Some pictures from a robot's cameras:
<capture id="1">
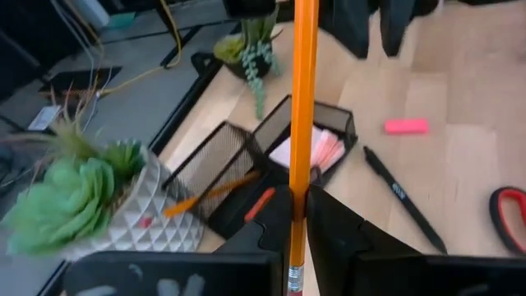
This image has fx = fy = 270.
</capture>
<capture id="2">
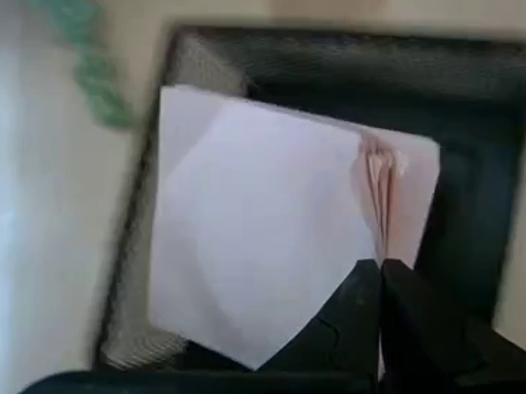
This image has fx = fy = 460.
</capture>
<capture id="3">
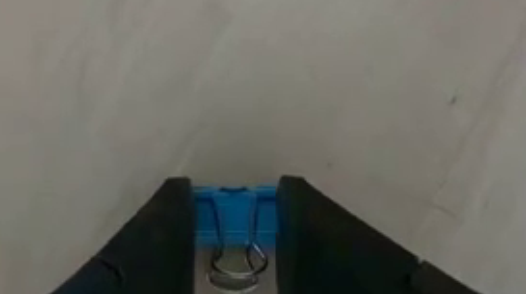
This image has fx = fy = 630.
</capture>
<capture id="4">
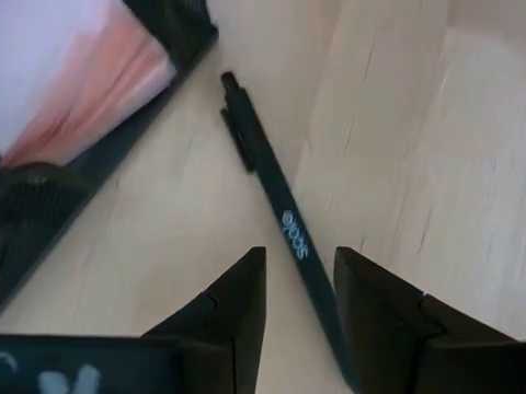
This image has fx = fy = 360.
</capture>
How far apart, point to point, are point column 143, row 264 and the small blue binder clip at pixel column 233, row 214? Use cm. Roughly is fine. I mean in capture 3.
3
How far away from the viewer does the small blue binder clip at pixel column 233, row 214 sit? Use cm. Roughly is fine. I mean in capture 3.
10
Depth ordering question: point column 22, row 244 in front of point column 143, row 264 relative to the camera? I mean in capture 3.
no
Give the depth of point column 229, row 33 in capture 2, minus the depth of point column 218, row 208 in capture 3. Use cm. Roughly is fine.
3
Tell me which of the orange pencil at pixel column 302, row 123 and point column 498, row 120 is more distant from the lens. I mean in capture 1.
point column 498, row 120
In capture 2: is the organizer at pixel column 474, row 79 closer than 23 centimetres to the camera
yes
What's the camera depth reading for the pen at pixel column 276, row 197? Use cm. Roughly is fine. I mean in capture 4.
14
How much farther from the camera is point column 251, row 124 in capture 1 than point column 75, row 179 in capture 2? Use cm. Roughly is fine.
22
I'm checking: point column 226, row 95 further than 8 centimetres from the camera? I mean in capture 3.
yes
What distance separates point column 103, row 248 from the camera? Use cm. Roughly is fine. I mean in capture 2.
21
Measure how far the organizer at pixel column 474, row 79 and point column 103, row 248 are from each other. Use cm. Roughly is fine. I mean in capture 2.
16
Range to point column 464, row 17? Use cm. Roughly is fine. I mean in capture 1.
43
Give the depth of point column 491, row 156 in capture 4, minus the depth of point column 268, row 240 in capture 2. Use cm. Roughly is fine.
3
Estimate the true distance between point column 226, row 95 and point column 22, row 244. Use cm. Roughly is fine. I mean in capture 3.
4
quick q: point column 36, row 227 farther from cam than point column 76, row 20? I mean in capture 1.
no
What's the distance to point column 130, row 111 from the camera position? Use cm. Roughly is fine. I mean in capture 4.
14
